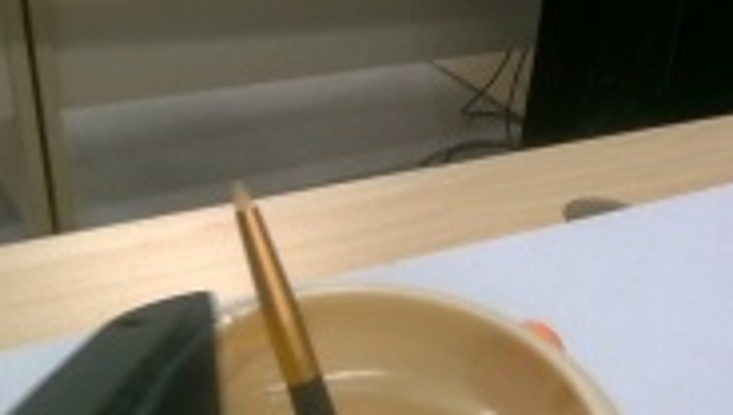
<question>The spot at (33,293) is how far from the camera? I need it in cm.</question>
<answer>36.3</answer>
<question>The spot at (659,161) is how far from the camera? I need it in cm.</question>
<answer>53.5</answer>
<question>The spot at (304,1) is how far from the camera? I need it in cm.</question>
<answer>159.8</answer>
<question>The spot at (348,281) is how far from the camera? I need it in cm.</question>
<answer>35.4</answer>
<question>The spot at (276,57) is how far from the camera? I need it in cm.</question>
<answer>162.0</answer>
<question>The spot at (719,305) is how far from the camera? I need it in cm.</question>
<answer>36.5</answer>
